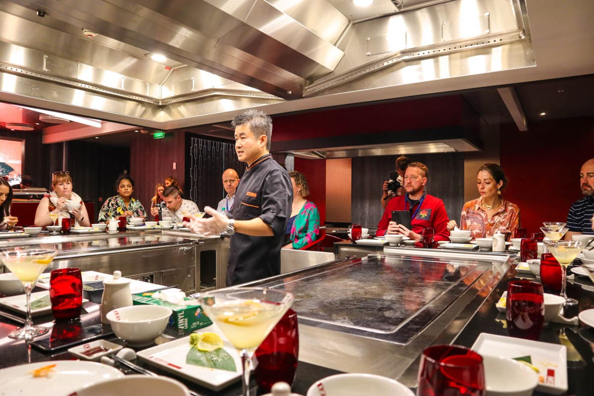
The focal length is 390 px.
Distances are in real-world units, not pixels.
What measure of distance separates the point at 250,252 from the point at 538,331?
170 cm

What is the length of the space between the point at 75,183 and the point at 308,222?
1014cm

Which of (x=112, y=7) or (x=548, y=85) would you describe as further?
(x=548, y=85)

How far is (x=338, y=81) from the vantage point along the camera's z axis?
4535 mm

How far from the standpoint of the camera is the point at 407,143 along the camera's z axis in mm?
5457

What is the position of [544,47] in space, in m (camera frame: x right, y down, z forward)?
(2.12, -1.29, 3.34)

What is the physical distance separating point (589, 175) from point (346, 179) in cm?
537

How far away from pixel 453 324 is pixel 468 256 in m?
1.46

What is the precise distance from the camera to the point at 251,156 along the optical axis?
252 cm

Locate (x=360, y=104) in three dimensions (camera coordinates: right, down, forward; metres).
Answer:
(0.82, -1.22, 5.06)

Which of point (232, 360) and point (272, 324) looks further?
point (232, 360)

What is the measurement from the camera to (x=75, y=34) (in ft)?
16.3

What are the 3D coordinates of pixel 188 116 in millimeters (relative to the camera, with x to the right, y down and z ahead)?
(-1773, -1329, 6344)

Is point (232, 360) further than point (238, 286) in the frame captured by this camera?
No

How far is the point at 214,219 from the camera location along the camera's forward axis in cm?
209

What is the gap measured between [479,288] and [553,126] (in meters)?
7.40

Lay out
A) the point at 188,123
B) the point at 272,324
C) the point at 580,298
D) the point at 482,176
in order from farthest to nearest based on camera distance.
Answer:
the point at 188,123 → the point at 482,176 → the point at 580,298 → the point at 272,324

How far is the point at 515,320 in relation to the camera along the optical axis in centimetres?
104

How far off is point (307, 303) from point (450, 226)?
2.70 metres

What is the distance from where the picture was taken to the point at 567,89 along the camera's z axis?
555 cm

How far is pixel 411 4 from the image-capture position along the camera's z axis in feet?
13.2

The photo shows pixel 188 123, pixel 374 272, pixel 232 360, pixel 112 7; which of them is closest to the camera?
pixel 232 360

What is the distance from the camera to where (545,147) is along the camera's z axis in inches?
295
